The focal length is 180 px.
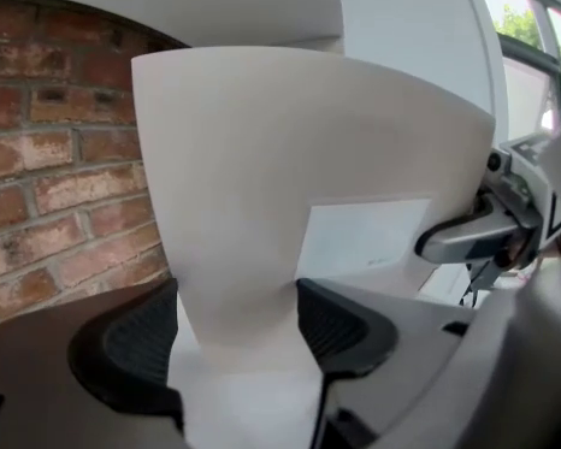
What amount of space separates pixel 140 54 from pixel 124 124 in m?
0.131

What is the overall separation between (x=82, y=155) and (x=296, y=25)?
1.181 feet

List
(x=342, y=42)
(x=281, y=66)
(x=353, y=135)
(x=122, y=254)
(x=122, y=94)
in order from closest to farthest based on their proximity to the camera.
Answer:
(x=281, y=66), (x=353, y=135), (x=122, y=94), (x=342, y=42), (x=122, y=254)

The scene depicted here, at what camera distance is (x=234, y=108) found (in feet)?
0.215

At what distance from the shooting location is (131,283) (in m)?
0.269

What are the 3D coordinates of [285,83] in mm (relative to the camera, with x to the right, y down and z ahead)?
(4, -52, 56)

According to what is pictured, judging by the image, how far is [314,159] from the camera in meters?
0.075

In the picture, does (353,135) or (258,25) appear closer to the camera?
(353,135)

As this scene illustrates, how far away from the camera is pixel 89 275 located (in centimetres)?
18.7

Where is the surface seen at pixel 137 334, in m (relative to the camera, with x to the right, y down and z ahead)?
(-0.048, 0.043, 0.050)

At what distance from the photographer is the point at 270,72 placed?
5.3 cm

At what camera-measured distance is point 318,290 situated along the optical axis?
0.284 feet

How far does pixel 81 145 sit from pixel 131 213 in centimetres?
14.0

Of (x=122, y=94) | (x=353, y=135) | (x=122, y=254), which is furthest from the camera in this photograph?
(x=122, y=254)

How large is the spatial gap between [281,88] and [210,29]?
268 mm

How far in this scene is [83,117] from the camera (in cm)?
12.4

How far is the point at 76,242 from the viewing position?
0.161 metres

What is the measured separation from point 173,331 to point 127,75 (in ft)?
1.129

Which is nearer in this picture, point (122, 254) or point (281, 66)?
point (281, 66)

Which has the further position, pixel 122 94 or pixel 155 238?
pixel 155 238

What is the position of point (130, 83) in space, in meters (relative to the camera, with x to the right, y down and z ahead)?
(-0.228, -0.218, 0.168)

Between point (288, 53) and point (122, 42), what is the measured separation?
1.061ft

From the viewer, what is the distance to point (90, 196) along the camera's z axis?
0.556 feet
